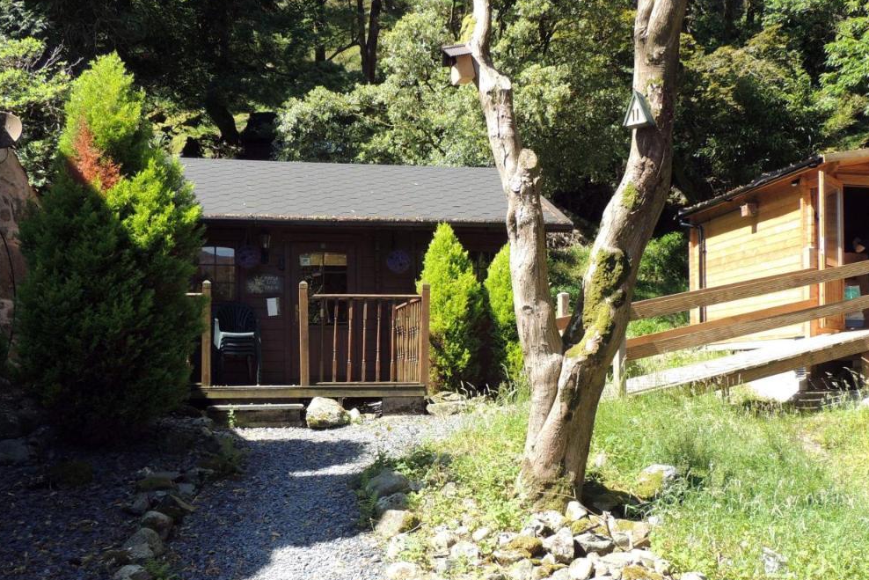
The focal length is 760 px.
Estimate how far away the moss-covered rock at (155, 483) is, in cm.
543.8
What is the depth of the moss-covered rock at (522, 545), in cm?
424.6
